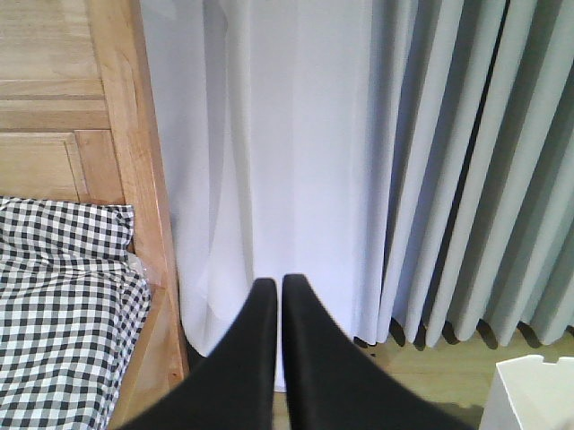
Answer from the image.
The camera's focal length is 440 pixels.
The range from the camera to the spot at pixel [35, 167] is 31.3in.
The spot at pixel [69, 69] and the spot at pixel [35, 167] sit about 7.8in from each other.
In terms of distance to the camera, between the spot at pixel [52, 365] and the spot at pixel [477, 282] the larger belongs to the spot at pixel [477, 282].
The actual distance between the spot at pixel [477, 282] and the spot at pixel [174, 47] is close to 36.9in.
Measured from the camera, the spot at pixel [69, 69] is 27.9in away.
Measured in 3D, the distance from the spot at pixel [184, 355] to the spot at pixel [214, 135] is 20.7in.
